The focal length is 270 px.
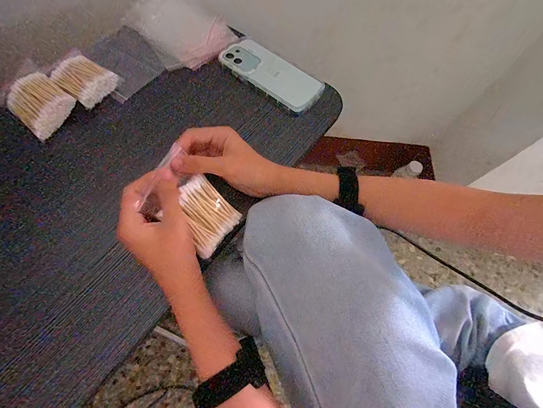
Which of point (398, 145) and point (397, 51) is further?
point (398, 145)

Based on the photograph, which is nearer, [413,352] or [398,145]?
[413,352]

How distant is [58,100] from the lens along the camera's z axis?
0.354m

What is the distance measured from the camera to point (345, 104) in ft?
2.440

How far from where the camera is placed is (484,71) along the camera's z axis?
589 mm

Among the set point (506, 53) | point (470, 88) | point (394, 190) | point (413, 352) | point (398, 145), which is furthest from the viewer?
point (398, 145)

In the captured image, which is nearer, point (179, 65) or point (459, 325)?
point (459, 325)

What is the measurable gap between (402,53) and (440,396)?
2.000 feet

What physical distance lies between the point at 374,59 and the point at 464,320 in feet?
1.778

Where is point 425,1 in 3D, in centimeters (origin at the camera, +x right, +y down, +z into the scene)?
(26.4, -34.7, 47.0)

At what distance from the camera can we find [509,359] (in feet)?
0.954

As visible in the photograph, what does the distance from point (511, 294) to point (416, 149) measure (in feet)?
1.818

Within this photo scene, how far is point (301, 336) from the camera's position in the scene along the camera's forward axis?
0.858 ft

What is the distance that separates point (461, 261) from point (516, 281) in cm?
5.9

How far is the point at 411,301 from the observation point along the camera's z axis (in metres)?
0.289

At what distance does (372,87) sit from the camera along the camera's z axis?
0.688 m

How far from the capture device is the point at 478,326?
0.335m

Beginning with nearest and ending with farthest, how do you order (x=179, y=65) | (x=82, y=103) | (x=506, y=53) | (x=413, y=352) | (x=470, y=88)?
(x=413, y=352)
(x=82, y=103)
(x=179, y=65)
(x=506, y=53)
(x=470, y=88)

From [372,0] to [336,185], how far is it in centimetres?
40.0

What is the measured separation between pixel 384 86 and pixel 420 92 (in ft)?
0.289

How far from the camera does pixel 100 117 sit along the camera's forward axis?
43.2 cm

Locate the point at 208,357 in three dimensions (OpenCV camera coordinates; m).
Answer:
(-0.056, 0.134, 0.241)

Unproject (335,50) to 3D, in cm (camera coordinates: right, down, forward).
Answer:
(14.4, -34.6, 61.9)
